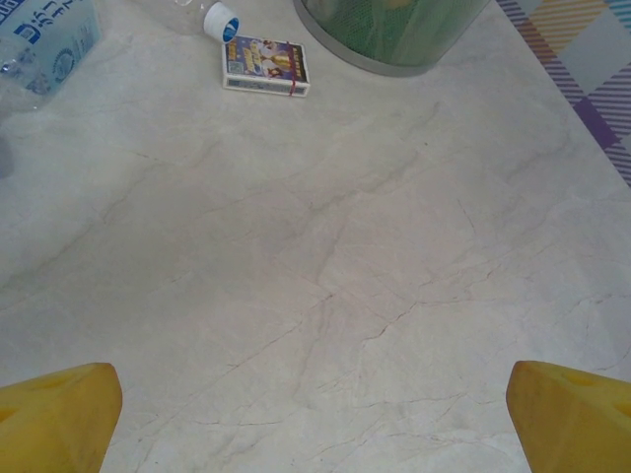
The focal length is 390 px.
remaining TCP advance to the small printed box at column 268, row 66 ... 0.358 m
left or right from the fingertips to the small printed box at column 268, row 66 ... left
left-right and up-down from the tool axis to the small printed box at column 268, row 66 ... 0.042 m to the left; 0.057 m up
